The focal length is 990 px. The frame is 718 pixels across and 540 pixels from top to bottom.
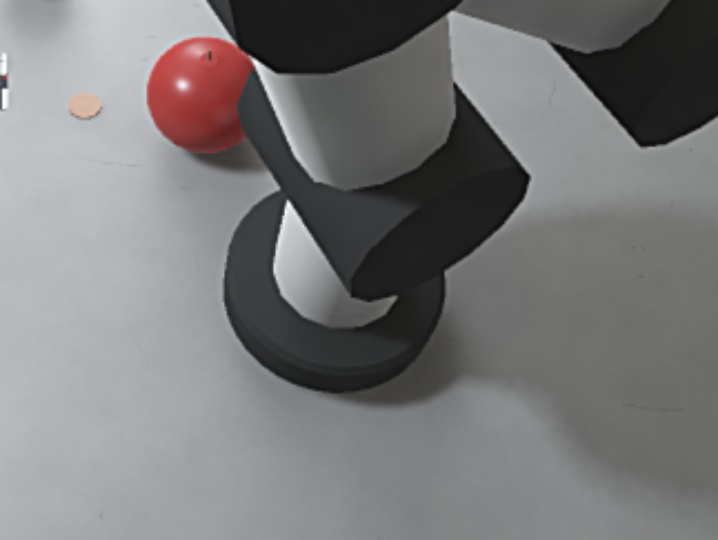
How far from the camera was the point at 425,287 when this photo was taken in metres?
0.650

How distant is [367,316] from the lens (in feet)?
2.029

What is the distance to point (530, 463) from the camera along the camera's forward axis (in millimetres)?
644

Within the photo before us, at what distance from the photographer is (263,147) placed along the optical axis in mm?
522

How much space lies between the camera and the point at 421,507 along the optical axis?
2.021 feet

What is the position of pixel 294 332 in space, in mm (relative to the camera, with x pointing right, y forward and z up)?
(-40, 617, -38)

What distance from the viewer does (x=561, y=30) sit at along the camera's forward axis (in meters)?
0.408

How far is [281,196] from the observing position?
663mm

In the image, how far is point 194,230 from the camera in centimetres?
67.9

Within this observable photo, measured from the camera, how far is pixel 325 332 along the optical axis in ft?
2.037
